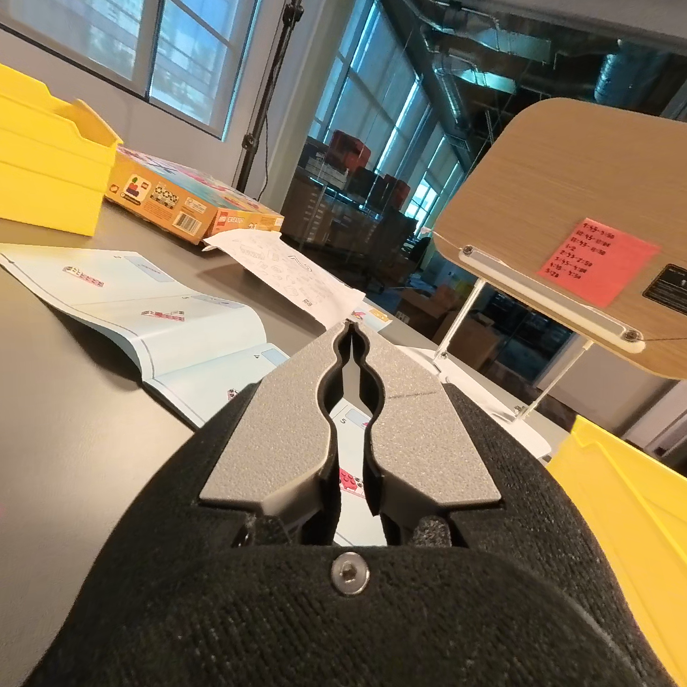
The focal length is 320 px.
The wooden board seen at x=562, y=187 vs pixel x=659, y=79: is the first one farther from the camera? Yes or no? No
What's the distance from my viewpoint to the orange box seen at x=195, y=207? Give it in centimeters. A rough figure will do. 44
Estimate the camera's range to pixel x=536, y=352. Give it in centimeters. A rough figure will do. 385
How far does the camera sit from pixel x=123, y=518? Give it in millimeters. 62
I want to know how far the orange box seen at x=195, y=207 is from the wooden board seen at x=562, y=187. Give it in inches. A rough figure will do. 18
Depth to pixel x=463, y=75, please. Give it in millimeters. 3929
